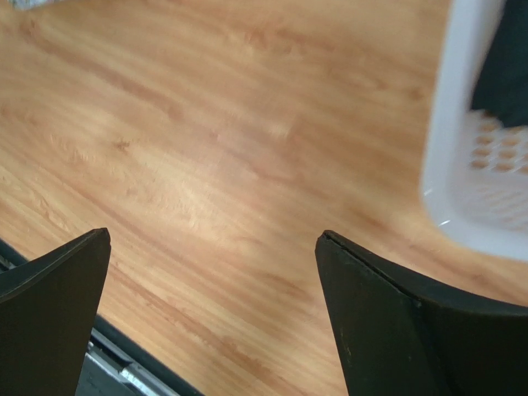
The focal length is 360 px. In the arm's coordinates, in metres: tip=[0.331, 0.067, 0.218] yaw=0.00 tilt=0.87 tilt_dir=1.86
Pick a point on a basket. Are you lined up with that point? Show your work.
Basket: pixel (480, 190)
Where the gripper would land if lowered straight down: (282, 202)
Error right in the image ≈ 0.159 m
Error up in the image ≈ 0.013 m
Image right, in the arm's axes = (cos(yaw), sin(yaw)) = (cos(0.00), sin(0.00)) = (1.000, 0.000)
Image up, in the arm's axes = (-sin(yaw), cos(yaw)) = (0.000, 1.000)
Move = error right × image right + error up × image up = 0.159 × (1.000, 0.000) + 0.013 × (0.000, 1.000) = (0.159, 0.013) m
New position = tip + move = (0.331, 0.067) + (0.159, 0.013) = (0.490, 0.080) m
Distance to move = √(0.159² + 0.013²) = 0.160 m
Lined up (within 0.02 m)? 0.160 ≥ 0.02, so no
